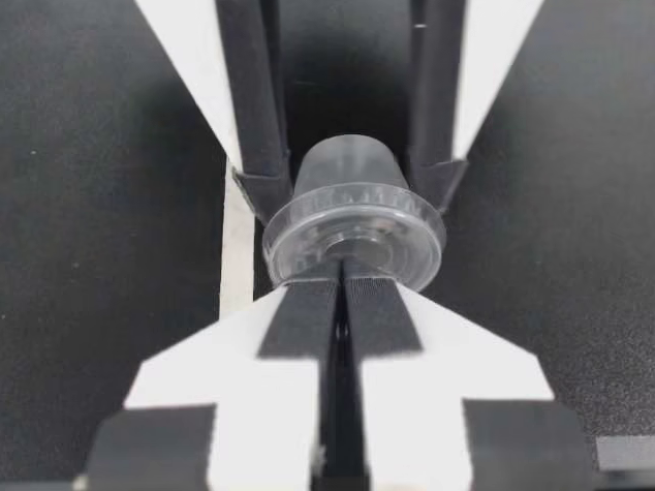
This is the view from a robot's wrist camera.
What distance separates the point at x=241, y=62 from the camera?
Around 124 millimeters.
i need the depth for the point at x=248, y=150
Around 142 millimeters.
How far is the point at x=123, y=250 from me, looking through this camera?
Around 191 millimeters.
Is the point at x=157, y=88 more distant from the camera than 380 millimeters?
No.
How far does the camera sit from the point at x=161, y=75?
Around 209 millimeters.
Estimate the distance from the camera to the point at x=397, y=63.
Around 211 millimeters.
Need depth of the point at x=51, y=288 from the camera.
Around 188 millimeters.
